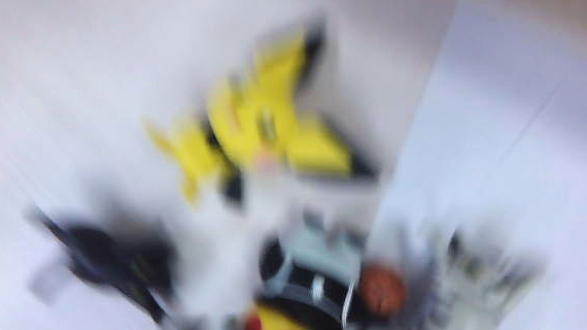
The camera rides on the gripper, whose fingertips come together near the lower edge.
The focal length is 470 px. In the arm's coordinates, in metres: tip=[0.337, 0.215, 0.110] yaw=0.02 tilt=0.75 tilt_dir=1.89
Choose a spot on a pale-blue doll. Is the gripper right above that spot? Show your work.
Pale-blue doll: at (314, 299)
Going straight down, the gripper lands at: (282, 284)
Error right in the picture ≈ 0.010 m
Error up in the picture ≈ -0.004 m
Picture right, in the arm's axes = (cos(yaw), sin(yaw)) = (cos(0.02), sin(0.02)) = (1.000, 0.020)
Picture up, in the arm's axes = (-sin(yaw), cos(yaw)) = (-0.020, 1.000)
Move = error right * picture right + error up * picture up = 0.010 * (1.000, 0.020) + (-0.004) * (-0.020, 1.000) = (0.010, -0.004) m
Goal = tip + move = (0.337, 0.215) + (0.010, -0.004) = (0.347, 0.211) m
Distance to move = sqrt(0.010^2 + (-0.004)^2) = 0.011 m
Lined up (within 0.02 m)? 0.011 < 0.02, so yes
